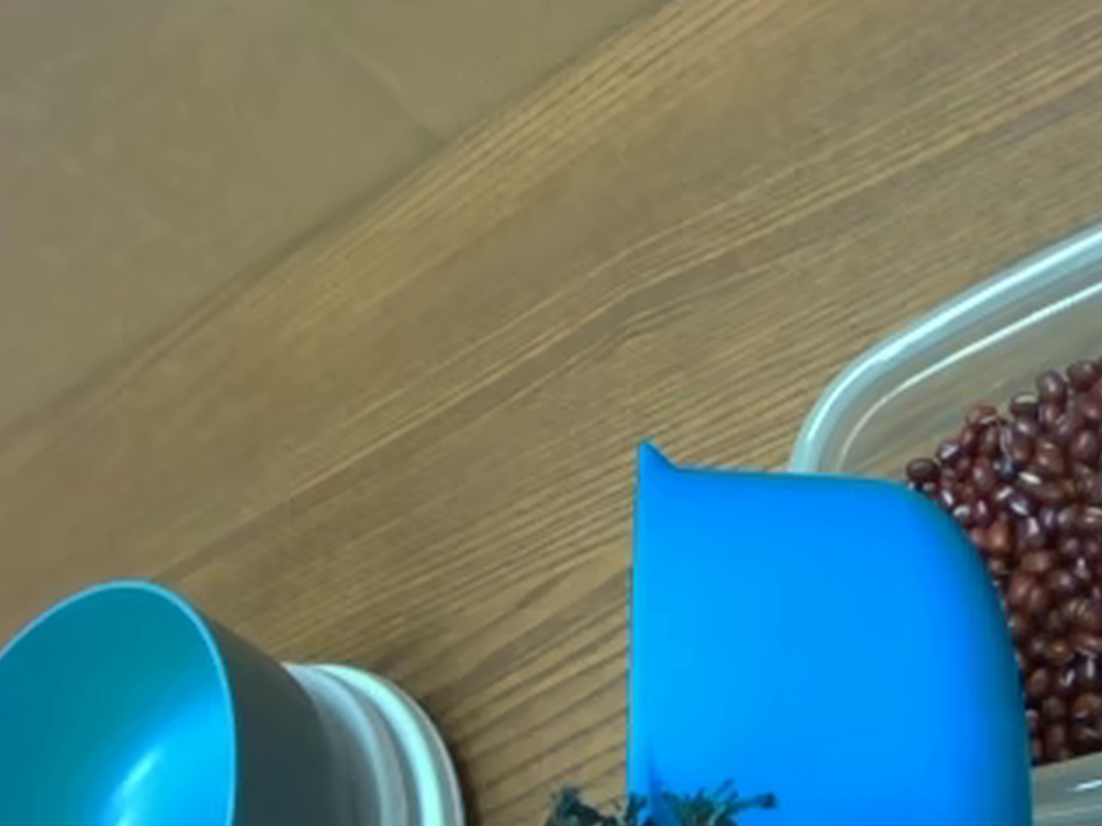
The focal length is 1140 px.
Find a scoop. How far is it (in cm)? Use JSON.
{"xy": [827, 701], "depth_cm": 12.3}
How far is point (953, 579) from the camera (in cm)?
13.6
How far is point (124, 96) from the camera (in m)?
0.502
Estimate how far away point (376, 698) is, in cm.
37.6
